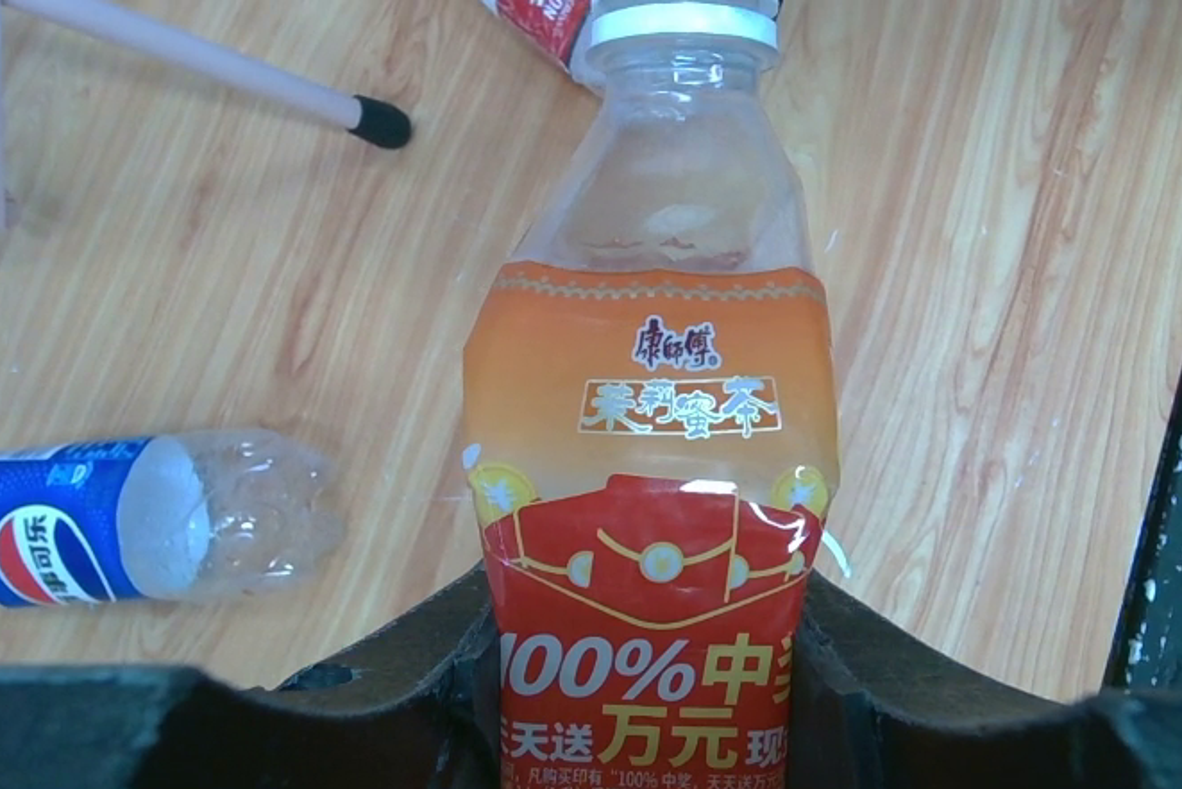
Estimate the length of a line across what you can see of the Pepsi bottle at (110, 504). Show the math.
Physical span ≈ 6.3 cm
Endpoints: (107, 440), (115, 599)
Apparent span = √((115 - 107)² + (599 - 440)²) = 159 px
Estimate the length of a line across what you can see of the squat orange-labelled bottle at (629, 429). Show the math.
Physical span ≈ 4.5 cm
Endpoints: (465, 429), (837, 429)
Apparent span = 837 - 465 = 372 px
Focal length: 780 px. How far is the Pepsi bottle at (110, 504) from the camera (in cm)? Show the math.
Distance = focal length · physical span / apparent span = 780 · 6.3 / 159 = 30.9 cm
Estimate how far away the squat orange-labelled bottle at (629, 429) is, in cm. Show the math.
Distance = focal length · physical span / apparent span = 780 · 4.5 / 372 = 9.4 cm
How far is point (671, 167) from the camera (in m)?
0.11
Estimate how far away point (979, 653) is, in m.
0.29
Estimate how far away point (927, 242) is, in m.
0.32
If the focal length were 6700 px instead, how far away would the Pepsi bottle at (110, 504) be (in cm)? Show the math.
Distance = focal length · physical span / apparent span = 6700 · 6.3 / 159 = 265.5 cm
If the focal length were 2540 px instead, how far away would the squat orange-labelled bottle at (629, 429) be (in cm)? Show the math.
Distance = focal length · physical span / apparent span = 2540 · 4.5 / 372 = 30.7 cm
